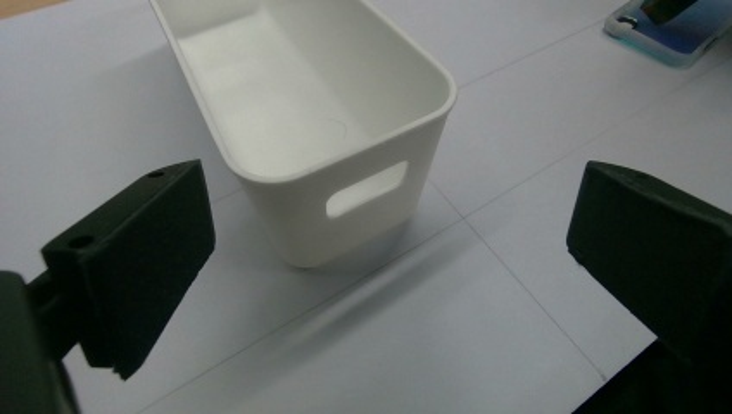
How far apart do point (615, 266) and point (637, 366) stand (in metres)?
0.151

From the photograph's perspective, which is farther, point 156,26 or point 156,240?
point 156,26

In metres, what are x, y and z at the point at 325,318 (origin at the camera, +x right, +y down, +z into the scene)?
(-0.021, 0.058, 0.197)

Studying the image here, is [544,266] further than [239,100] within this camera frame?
No

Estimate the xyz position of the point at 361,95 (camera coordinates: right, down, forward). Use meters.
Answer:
(-0.003, -0.072, 0.242)

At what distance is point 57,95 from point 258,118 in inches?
6.41

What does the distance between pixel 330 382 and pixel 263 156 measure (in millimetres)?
149

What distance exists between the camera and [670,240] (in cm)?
6.3

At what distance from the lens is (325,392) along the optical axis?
17.8cm

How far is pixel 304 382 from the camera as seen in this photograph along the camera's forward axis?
0.180 m

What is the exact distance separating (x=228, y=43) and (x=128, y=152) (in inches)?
5.03

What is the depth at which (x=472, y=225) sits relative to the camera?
0.226 meters

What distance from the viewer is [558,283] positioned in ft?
0.677

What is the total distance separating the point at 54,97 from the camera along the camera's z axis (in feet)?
0.943

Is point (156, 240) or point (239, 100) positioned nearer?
point (156, 240)

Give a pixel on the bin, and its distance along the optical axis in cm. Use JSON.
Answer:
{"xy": [328, 130], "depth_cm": 26.5}

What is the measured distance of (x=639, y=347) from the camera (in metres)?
0.188

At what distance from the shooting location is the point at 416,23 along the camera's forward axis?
0.336 metres
